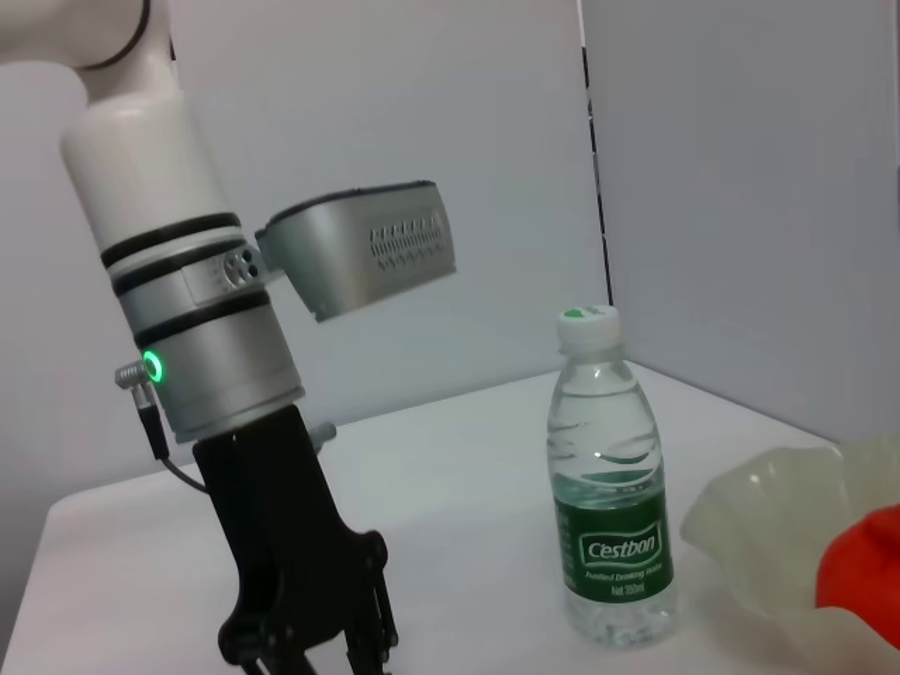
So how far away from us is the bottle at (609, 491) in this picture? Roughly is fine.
43 centimeters
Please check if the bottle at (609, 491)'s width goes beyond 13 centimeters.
no
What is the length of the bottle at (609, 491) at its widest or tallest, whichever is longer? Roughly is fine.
18 centimeters
